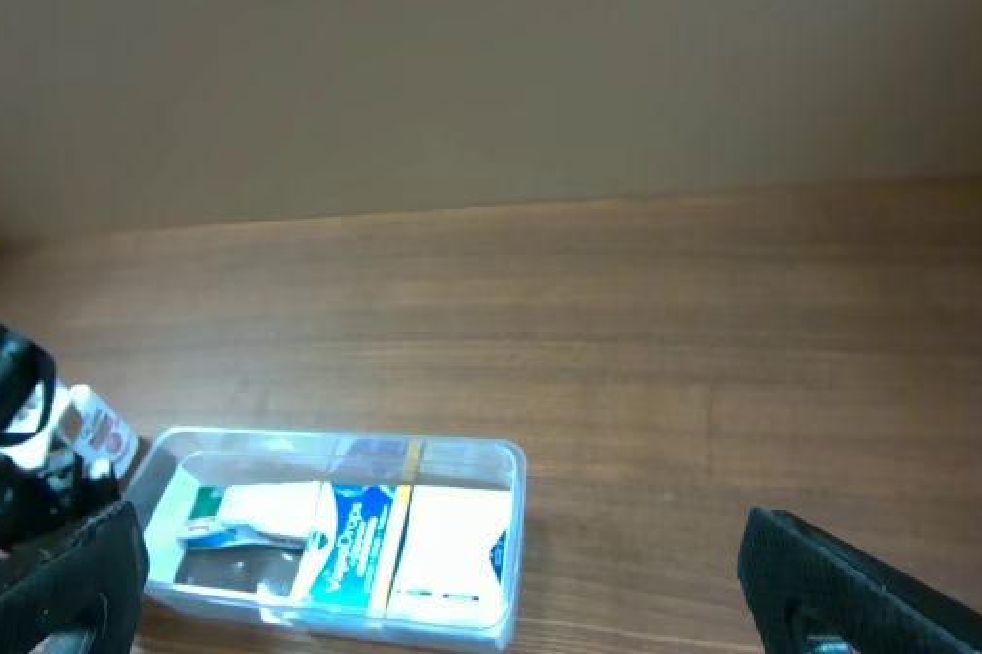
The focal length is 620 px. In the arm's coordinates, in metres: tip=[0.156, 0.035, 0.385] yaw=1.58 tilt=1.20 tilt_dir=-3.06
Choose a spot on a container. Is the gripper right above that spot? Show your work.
Container: pixel (240, 583)
Where the gripper would land: below the image
Offset right in the image ≈ -0.238 m
Offset up in the image ≈ 0.134 m
Image right, in the arm's axes = (cos(yaw), sin(yaw)) = (cos(1.58), sin(1.58)) = (-0.009, 1.000)
Image up, in the arm's axes = (-sin(yaw), cos(yaw)) = (-1.000, -0.009)
Move = offset right · image right + offset up · image up = -0.238 · (-0.009, 1.000) + 0.134 · (-1.000, -0.009) = (-0.132, -0.239) m
New position = tip + move = (0.156, 0.035) + (-0.132, -0.239) = (0.024, -0.204) m
Length of the move = √((-0.132)² + (-0.239)²) = 0.273 m
Lined up (within 0.02 m)? 0.273 ≥ 0.02, so no
